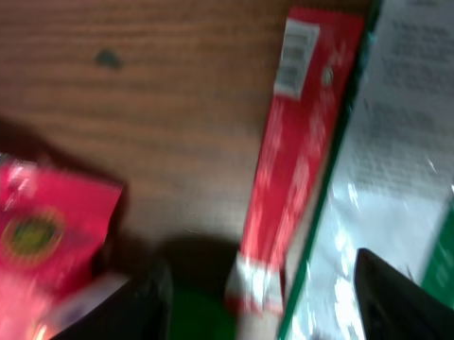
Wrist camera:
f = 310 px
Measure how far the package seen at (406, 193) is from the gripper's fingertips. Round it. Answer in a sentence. The package seen at (406, 193) lies roughly 3 inches from the fingertips.
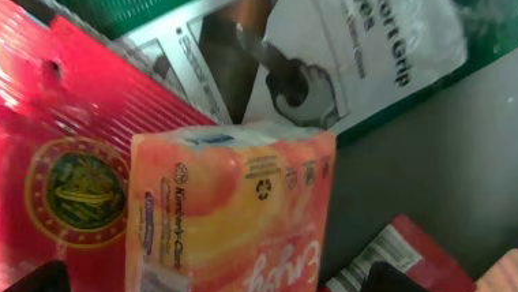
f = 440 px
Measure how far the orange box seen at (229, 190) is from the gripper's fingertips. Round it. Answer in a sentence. The orange box lies roughly 1 inch from the fingertips.
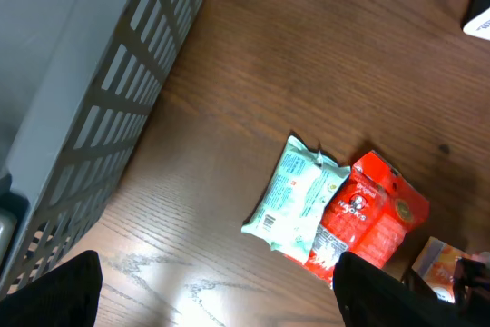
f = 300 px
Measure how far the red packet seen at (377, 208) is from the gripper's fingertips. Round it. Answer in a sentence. The red packet seen at (377, 208) lies roughly 12 inches from the fingertips.
